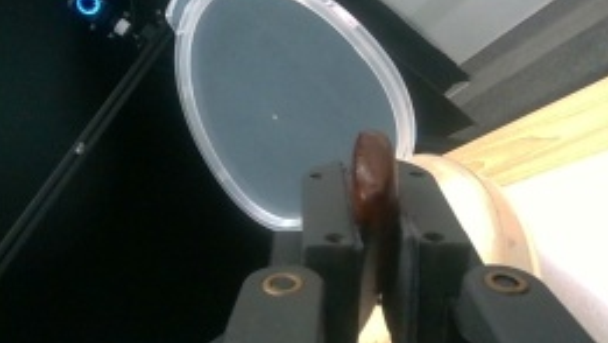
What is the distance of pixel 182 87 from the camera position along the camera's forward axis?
29.5 centimetres

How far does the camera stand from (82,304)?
1093 mm

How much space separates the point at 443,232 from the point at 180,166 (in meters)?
1.257

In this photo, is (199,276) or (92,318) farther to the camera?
(199,276)

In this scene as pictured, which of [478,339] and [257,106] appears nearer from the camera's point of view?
[478,339]

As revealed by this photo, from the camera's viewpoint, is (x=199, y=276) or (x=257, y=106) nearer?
(x=257, y=106)

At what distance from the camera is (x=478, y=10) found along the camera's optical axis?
69.07 inches

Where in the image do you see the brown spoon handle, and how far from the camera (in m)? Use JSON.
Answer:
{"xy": [369, 180], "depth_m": 0.090}

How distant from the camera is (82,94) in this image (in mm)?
1227

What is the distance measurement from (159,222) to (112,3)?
1.916 feet

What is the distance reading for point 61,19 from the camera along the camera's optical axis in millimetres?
1252

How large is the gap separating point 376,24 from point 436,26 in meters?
0.235

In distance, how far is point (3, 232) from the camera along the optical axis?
106.0 cm

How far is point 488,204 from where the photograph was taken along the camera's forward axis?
0.616 ft

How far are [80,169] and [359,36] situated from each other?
1.113 meters

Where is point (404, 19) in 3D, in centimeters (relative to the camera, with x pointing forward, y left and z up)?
(184.9, -36.9, 55.5)

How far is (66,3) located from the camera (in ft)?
4.165

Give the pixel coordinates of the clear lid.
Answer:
[285,94]

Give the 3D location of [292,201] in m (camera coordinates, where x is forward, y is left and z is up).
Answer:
(0.297, 0.007, -0.018)
